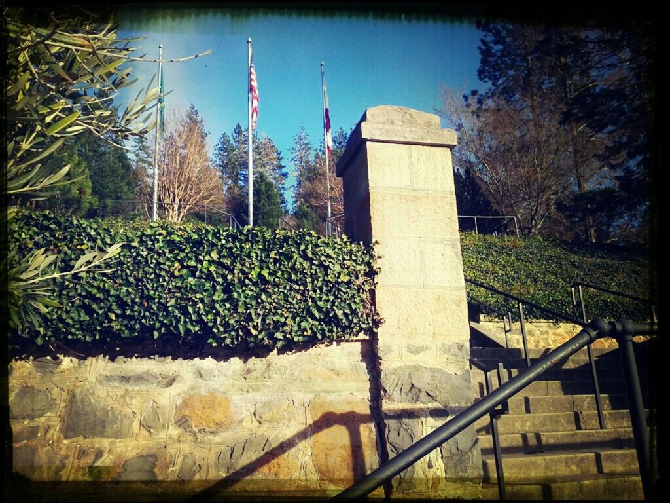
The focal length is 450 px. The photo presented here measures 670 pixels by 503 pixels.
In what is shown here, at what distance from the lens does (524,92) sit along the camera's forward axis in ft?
42.5

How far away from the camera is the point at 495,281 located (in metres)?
9.93

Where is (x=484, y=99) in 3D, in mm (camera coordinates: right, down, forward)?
(4514, -4574, 13578)

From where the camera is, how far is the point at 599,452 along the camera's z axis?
3.41m

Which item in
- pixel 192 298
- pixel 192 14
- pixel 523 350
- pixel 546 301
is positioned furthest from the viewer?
pixel 546 301

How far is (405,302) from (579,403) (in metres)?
2.10

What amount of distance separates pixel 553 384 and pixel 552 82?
9.85m

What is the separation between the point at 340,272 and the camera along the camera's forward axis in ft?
11.8

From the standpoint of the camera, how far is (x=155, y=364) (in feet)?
11.2

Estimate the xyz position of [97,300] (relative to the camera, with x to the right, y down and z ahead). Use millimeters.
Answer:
(-1736, 360, 3281)

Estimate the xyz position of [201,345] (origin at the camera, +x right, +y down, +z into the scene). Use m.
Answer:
(-1.02, 0.72, 3.43)

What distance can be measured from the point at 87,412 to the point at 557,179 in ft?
50.0

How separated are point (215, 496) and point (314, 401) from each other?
93 centimetres

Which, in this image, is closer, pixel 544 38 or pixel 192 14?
pixel 192 14

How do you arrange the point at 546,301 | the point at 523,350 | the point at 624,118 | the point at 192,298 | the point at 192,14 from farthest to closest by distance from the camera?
the point at 546,301 → the point at 624,118 → the point at 523,350 → the point at 192,298 → the point at 192,14

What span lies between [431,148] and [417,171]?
26 cm

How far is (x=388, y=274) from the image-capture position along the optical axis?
365cm

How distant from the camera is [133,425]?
3287 mm

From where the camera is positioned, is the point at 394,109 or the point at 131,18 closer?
the point at 131,18

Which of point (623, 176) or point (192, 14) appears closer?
point (192, 14)

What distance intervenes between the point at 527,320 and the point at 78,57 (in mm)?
7409

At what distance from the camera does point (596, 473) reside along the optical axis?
3.28 metres

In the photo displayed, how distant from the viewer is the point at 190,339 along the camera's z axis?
11.1ft
